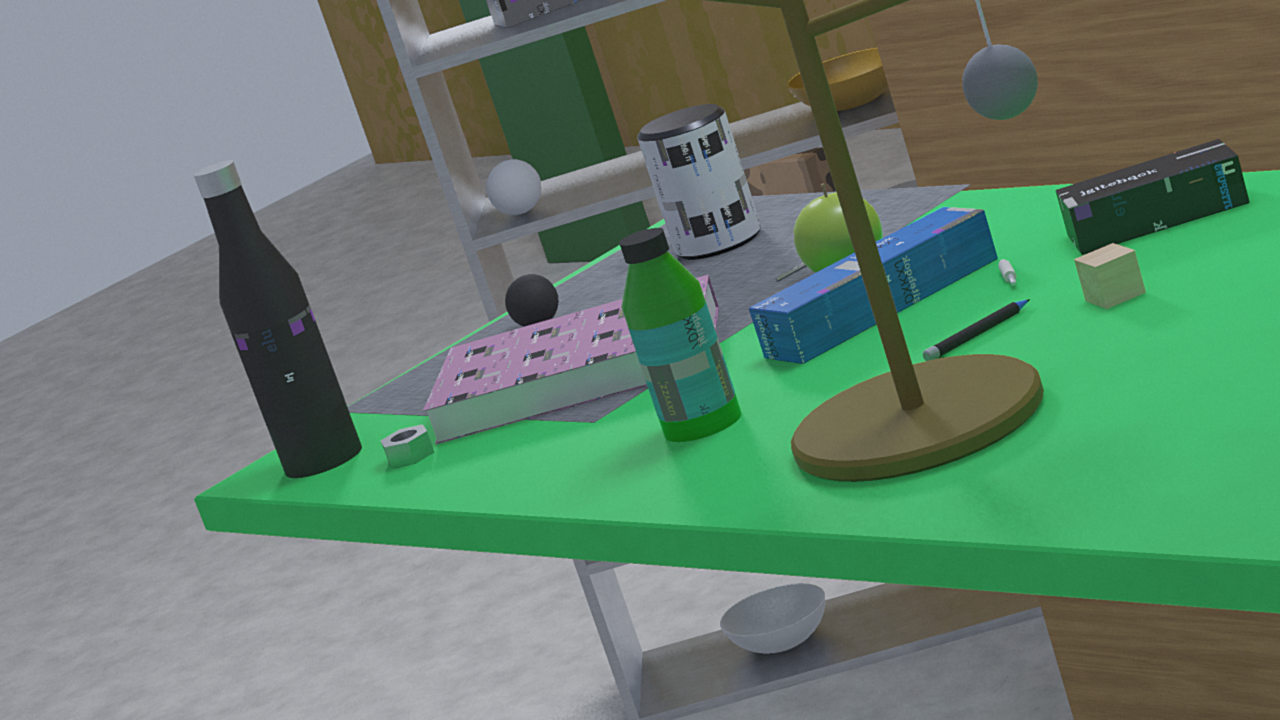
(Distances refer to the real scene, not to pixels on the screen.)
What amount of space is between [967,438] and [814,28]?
25.3cm

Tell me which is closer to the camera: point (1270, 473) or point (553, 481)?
point (1270, 473)

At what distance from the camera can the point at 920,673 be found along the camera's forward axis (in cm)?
312.3

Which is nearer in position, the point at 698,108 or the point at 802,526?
the point at 802,526

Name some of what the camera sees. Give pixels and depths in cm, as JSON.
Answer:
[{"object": "nut", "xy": [407, 446], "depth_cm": 179.1}, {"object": "pen", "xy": [973, 330], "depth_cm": 166.9}]

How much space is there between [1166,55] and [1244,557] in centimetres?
106.2

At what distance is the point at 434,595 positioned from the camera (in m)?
3.894

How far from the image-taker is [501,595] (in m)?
3.806

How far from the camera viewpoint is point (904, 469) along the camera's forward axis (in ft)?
4.854

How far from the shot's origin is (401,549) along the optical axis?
4136mm

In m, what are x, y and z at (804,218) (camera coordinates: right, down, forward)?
(0.121, -0.104, 1.875)

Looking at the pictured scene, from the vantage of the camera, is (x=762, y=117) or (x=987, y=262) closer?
(x=987, y=262)

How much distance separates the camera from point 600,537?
157.7cm

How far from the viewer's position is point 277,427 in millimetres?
1839

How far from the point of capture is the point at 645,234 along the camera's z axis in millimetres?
1644

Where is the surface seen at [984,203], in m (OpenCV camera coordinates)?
(0.265, -0.121, 1.961)

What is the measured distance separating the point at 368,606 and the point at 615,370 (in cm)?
221.3

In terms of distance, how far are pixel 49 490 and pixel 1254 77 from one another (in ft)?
11.301
